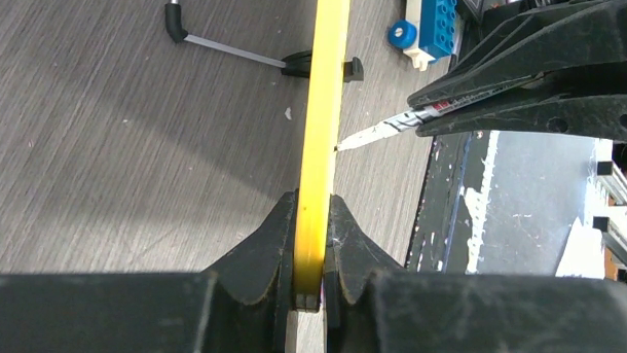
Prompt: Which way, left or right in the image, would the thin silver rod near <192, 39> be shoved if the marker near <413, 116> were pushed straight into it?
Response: Left.

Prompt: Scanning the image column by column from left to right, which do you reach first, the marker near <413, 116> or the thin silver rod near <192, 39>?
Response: The thin silver rod.

